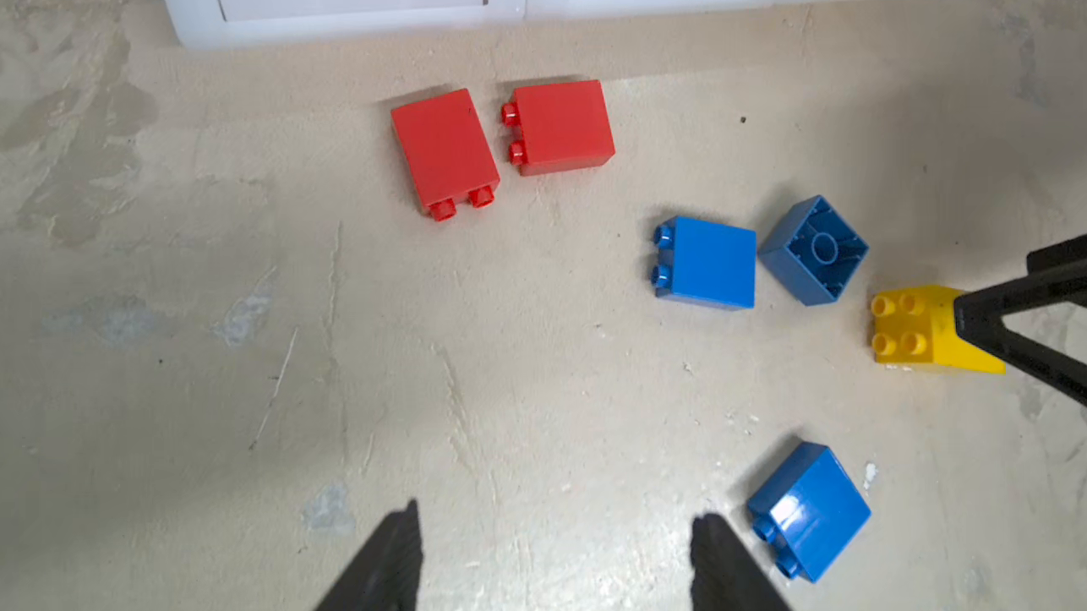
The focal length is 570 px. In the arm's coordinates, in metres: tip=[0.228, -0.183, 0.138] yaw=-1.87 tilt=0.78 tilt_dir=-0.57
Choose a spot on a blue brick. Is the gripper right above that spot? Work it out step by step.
Blue brick: pixel (815, 249)
Where the gripper would land: (468, 469)
Error right in the picture ~ 0.151 m
Error up in the picture ~ 0.082 m
Picture right, in the arm's axes = (cos(yaw), sin(yaw)) = (cos(-1.87), sin(-1.87)) = (-0.295, -0.956)
Picture up, in the arm's axes = (-sin(yaw), cos(yaw)) = (0.956, -0.295)
Move = error right * picture right + error up * picture up = 0.151 * (-0.295, -0.956) + 0.082 * (0.956, -0.295) = (0.034, -0.169) m
New position = tip + move = (0.228, -0.183) + (0.034, -0.169) = (0.262, -0.352) m
Length of the move = sqrt(0.034**2 + (-0.169)**2) = 0.172 m
Lined up (within 0.02 m)? 0.172 >= 0.02, so no
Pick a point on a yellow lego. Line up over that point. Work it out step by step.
Yellow lego: pixel (916, 337)
Where the gripper would land: (468, 469)
Error right in the picture ~ 0.187 m
Error up in the picture ~ 0.045 m
Picture right, in the arm's axes = (cos(yaw), sin(yaw)) = (cos(-1.87), sin(-1.87)) = (-0.295, -0.956)
Picture up, in the arm's axes = (-sin(yaw), cos(yaw)) = (0.956, -0.295)
Move = error right * picture right + error up * picture up = 0.187 * (-0.295, -0.956) + 0.045 * (0.956, -0.295) = (-0.012, -0.192) m
New position = tip + move = (0.228, -0.183) + (-0.012, -0.192) = (0.216, -0.375) m
Length of the move = sqrt((-0.012)**2 + (-0.192)**2) = 0.192 m
Lined up already (within 0.02 m)? 0.192 >= 0.02, so no
